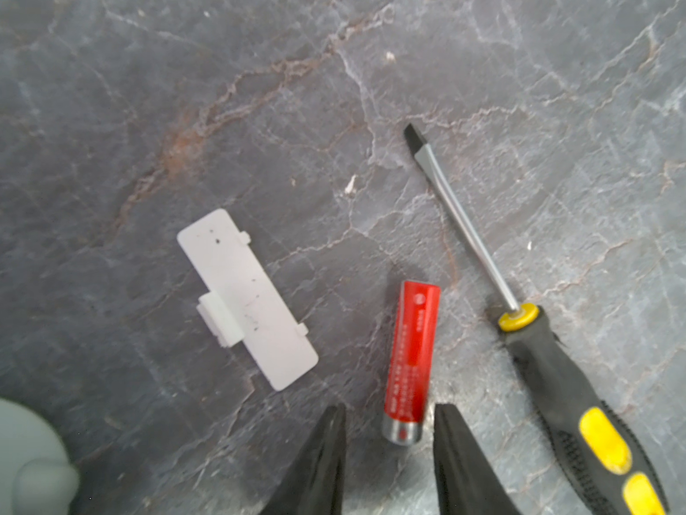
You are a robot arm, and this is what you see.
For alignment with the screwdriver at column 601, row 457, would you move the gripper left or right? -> Right.
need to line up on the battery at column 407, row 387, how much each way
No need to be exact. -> Right by 1 centimetre, up by 1 centimetre.
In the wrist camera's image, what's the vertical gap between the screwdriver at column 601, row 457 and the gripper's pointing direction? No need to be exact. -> Down by 1 centimetre.
